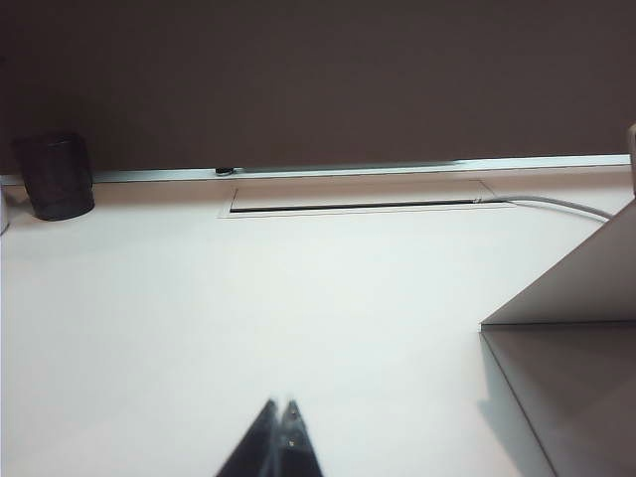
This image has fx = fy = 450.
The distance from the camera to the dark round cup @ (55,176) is 54.9 cm.
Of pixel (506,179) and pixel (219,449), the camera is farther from pixel (506,179).
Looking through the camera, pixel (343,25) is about 59.5 cm away.
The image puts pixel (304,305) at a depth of 39.9 cm.
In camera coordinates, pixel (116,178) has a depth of 69.7 cm.
